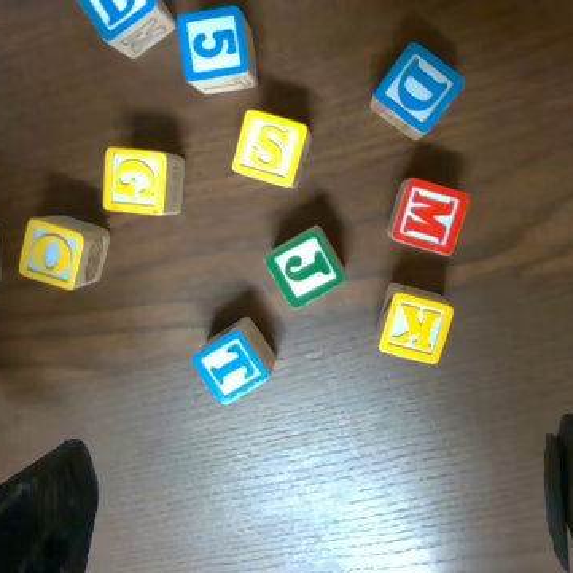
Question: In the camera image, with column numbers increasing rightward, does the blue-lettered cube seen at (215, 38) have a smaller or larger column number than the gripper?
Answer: smaller

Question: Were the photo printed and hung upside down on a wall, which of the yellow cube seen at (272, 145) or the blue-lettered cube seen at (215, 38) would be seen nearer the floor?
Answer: the blue-lettered cube

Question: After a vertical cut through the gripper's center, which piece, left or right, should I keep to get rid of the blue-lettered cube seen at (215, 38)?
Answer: right

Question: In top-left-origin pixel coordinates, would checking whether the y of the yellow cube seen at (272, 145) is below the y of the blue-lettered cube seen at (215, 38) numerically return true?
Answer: no

